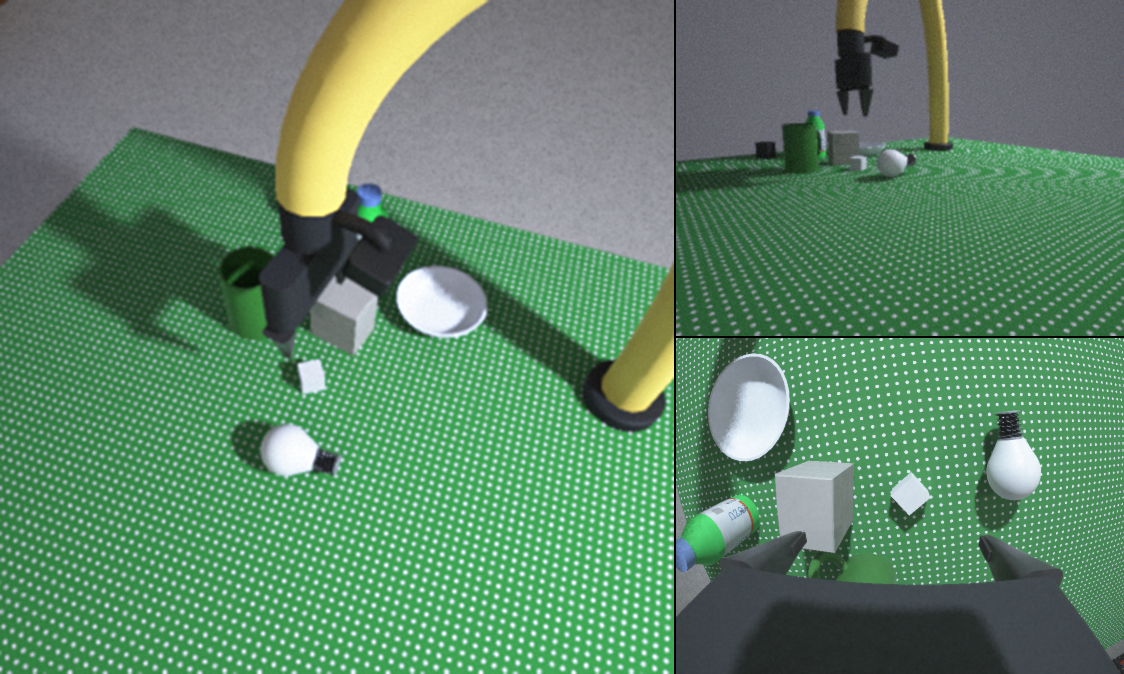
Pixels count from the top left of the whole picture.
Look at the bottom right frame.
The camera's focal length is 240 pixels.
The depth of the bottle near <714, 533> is 0.185 m.
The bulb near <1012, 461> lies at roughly 0.189 m from the camera.
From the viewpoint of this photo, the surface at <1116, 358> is 0.181 m away.
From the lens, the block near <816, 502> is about 0.177 m away.
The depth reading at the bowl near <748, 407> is 0.219 m.
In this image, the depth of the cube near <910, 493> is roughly 0.223 m.
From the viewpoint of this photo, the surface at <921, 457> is 0.238 m away.
